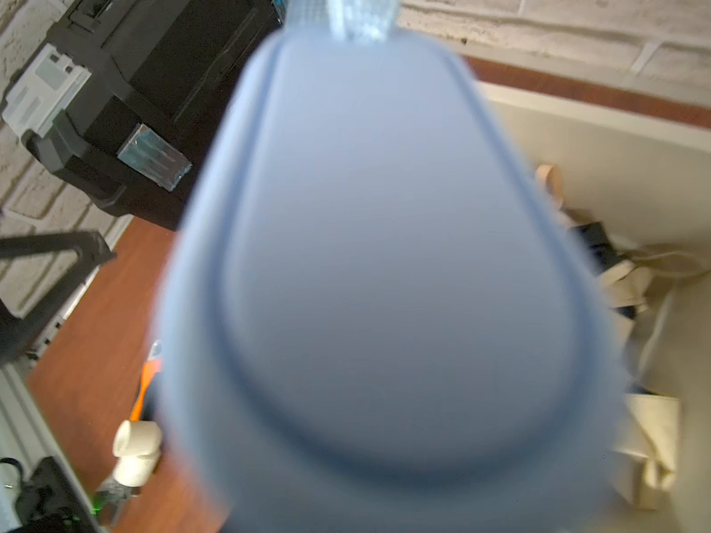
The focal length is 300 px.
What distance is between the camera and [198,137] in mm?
375

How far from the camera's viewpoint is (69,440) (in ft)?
1.306

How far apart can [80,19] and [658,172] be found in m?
0.574

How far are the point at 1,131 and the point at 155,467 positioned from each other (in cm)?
46.1

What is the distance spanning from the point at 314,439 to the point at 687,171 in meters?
0.246

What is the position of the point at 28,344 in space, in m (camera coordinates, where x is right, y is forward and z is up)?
(-0.191, 0.165, -0.043)

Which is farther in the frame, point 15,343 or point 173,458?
point 173,458

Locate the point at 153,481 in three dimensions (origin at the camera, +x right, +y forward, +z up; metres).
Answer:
(-0.243, 0.350, -0.240)

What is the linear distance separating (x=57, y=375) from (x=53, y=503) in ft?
0.522

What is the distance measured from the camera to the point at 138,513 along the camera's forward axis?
1.132 feet

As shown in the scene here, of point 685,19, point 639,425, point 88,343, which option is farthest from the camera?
point 88,343

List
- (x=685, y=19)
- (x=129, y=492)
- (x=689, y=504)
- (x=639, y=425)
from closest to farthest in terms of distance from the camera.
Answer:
(x=689, y=504) → (x=639, y=425) → (x=685, y=19) → (x=129, y=492)

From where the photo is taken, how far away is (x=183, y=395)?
0.235 ft

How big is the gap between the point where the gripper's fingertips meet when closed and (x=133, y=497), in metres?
0.425

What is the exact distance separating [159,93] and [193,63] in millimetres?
51

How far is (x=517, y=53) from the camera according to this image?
0.385 m

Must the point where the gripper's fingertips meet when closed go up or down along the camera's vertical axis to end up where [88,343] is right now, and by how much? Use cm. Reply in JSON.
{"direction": "down", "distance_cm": 5.9}

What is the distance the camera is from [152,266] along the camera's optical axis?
0.436 meters

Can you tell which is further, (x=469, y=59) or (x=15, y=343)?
(x=469, y=59)

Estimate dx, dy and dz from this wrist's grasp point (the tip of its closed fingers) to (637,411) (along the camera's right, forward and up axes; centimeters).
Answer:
(17.0, 9.0, -3.1)

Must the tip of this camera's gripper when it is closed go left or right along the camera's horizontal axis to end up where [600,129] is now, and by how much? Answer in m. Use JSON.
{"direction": "right", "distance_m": 0.152}

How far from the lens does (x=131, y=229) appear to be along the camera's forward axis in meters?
0.471

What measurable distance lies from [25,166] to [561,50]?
73.5 centimetres

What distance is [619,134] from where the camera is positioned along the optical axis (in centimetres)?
18.4

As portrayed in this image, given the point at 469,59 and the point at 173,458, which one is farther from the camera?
the point at 469,59

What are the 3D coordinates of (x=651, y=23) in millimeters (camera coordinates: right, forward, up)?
(288, 302, 221)

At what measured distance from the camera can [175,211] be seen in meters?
0.404
